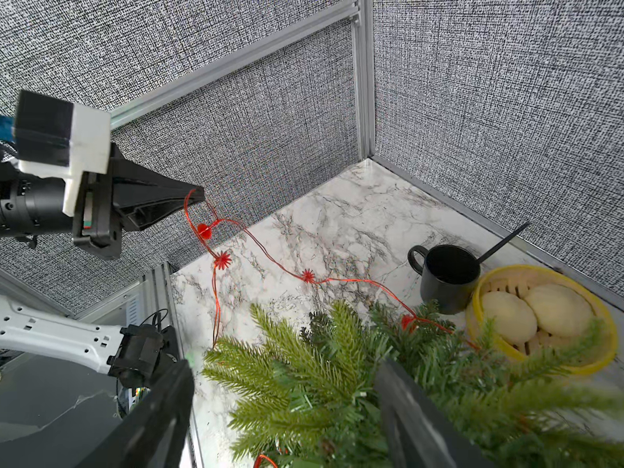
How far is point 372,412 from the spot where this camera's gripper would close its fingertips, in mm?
100

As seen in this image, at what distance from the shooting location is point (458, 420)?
169 mm

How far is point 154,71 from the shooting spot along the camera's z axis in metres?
0.511

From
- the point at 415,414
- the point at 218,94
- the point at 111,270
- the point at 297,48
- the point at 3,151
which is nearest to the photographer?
the point at 415,414

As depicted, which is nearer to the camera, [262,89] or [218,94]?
[218,94]

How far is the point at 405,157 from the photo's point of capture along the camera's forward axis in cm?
81.0

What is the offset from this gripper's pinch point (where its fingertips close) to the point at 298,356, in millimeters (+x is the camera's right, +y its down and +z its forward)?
(-3, 44, 119)

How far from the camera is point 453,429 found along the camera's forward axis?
0.236ft

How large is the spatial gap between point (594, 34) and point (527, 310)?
14.50 inches

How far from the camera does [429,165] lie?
0.749 metres

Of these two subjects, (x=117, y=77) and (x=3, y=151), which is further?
(x=117, y=77)

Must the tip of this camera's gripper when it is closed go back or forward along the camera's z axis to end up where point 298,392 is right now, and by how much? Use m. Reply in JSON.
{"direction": "forward", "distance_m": 0.115}

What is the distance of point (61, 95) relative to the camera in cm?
45.0

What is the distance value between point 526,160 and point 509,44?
0.195 meters

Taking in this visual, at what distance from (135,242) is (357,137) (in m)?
0.755

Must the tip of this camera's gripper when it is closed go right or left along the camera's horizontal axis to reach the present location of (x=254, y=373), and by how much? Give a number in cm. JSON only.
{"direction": "left", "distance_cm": 4.3}

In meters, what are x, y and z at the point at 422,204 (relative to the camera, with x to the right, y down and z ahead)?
(0.285, -0.074, 0.722)

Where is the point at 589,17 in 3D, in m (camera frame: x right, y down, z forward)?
(0.367, -0.269, 0.382)

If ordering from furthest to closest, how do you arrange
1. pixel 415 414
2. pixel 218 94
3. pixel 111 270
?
pixel 111 270 > pixel 218 94 > pixel 415 414

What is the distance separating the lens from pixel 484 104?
55.0 cm

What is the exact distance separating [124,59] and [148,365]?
55.4 centimetres

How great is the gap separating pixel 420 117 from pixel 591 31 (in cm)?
32.3

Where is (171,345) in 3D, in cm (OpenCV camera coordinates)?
(-32.7, 23.9, 57.9)

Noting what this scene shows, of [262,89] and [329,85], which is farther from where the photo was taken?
[329,85]

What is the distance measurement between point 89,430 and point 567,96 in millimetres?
1017

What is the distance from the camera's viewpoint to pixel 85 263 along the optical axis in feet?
2.120

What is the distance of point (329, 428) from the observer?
0.559 ft
